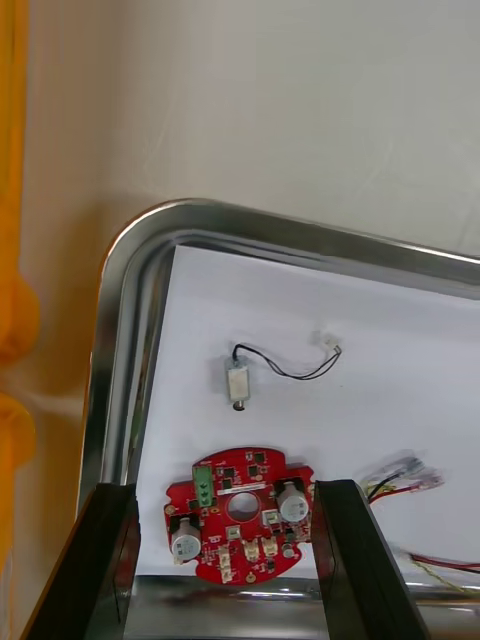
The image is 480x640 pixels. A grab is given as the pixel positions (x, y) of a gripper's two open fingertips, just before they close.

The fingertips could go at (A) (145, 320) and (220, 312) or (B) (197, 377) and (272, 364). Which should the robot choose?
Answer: B

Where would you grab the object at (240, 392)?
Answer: [[206, 389], [268, 379]]

